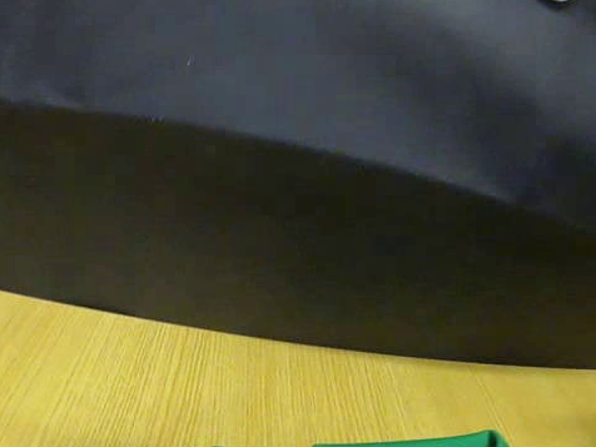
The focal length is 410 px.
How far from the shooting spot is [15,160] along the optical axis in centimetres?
20.9

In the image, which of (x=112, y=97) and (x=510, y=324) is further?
(x=510, y=324)

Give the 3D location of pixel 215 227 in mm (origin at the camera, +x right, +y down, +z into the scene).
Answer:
(-51, 2, 248)

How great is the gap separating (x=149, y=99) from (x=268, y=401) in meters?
0.226

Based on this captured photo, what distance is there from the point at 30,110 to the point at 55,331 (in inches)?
7.02

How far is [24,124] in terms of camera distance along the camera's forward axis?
0.199 metres

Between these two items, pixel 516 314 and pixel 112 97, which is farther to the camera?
pixel 516 314

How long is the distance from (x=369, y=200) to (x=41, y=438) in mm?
256

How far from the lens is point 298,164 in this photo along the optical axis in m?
0.230

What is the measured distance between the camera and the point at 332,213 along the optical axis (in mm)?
247

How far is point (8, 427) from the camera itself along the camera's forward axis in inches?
6.25

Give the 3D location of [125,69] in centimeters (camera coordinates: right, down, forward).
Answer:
(-9.2, -10.2, 19.6)

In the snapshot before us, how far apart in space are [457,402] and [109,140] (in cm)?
32.8

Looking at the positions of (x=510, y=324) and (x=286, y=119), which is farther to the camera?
(x=510, y=324)

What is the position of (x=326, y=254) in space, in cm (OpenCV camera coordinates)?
(1.9, 2.3, 26.3)

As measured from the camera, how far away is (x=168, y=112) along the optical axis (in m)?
0.209

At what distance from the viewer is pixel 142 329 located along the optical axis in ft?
0.896

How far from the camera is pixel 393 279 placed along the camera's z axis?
10.84 inches

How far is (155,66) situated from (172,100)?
0.025 m

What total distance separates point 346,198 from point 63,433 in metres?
0.234

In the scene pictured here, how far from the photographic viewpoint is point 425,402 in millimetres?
268
